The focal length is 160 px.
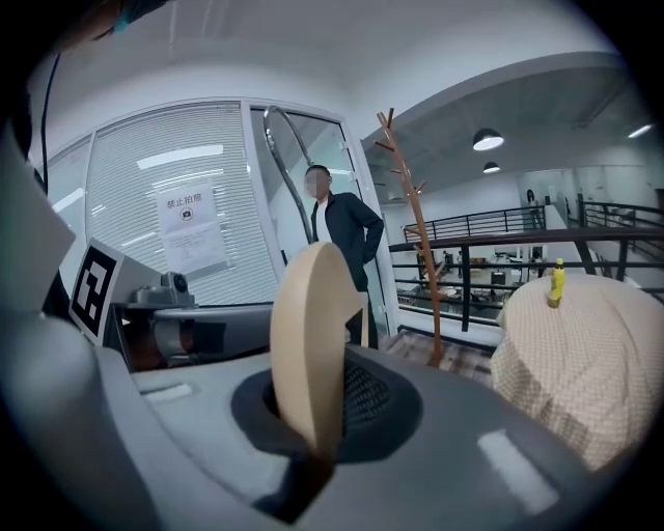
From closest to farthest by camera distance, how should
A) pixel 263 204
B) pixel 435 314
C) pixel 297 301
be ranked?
pixel 297 301 → pixel 435 314 → pixel 263 204

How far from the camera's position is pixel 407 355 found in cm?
135.5

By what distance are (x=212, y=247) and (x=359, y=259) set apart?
0.922 meters

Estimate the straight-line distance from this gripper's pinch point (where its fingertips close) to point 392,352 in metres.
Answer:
1.736

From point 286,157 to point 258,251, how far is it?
80.5 centimetres

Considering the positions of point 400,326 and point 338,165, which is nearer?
point 338,165

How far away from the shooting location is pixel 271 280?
0.948 meters

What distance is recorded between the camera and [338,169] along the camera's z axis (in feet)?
4.666

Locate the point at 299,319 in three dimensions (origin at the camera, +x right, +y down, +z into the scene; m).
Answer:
(-0.014, 0.023, 0.062)

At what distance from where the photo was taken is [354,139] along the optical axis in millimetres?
1378

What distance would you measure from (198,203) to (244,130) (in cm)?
60.3

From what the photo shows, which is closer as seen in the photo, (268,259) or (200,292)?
(200,292)

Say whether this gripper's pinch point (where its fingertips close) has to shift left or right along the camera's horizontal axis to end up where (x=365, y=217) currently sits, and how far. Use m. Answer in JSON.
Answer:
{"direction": "right", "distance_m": 0.242}

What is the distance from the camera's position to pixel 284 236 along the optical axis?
104.5 centimetres

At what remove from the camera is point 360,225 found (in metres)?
1.113

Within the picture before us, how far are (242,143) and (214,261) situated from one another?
2.597 feet

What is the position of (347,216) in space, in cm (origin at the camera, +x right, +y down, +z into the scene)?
(10.2, -33.5, 106.3)

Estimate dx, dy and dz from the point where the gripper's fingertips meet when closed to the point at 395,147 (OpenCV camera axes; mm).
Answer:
(293, -579, 478)

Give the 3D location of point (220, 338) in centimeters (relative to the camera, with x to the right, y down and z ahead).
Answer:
(-7.3, 4.9, 8.5)

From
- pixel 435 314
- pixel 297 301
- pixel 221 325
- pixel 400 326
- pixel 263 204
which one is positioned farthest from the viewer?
pixel 400 326

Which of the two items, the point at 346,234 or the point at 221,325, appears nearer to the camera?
the point at 221,325

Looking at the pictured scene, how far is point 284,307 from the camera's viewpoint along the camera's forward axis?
65 millimetres

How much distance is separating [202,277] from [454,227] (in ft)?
25.116

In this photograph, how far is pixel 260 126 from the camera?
89.0cm

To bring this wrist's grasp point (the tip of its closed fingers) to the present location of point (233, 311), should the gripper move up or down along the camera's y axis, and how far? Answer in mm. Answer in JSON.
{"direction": "up", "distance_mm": 21}

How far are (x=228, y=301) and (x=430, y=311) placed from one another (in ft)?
6.069

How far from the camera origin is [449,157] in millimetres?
4353
